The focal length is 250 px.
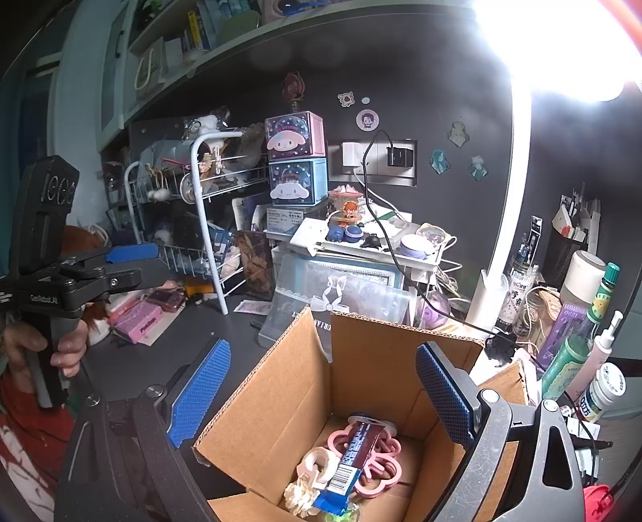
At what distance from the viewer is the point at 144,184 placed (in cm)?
46.8

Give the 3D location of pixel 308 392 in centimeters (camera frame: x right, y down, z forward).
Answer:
(-1.1, 11.2, 21.3)

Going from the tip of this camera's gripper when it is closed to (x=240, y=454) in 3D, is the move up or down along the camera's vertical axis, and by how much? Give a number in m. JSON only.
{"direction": "down", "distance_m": 0.087}

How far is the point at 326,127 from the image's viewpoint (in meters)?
0.487

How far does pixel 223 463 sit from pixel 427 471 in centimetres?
19.7

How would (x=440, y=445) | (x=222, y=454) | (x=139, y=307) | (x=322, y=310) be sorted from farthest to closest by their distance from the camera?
(x=139, y=307)
(x=322, y=310)
(x=440, y=445)
(x=222, y=454)

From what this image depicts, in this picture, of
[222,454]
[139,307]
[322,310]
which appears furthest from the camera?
[139,307]

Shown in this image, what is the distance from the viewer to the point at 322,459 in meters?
0.206

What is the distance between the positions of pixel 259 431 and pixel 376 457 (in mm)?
134

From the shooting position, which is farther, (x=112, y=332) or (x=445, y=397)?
(x=112, y=332)

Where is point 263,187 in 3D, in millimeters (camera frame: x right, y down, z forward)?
(-142, -214, 580)

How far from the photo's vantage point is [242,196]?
1.958ft

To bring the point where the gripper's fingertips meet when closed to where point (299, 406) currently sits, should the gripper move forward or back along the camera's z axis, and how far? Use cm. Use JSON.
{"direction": "forward", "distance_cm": 7.1}

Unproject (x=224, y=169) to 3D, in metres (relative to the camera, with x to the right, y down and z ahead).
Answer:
(-0.196, -0.214, 0.448)

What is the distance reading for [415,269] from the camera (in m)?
0.353

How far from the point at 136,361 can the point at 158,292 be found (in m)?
0.207

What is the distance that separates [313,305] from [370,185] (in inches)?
11.67

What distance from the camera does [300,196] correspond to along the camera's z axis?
1.396 feet

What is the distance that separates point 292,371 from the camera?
0.188 m

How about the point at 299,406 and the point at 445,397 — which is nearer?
the point at 445,397

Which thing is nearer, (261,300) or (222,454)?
(222,454)

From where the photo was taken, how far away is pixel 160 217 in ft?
2.067

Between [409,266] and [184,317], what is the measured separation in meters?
0.476

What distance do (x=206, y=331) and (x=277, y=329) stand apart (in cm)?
16.1

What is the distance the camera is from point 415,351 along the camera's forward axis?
18.7 centimetres

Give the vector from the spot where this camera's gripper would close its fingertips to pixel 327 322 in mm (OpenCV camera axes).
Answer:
(10, 42, 263)

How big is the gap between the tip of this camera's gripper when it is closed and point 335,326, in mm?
84
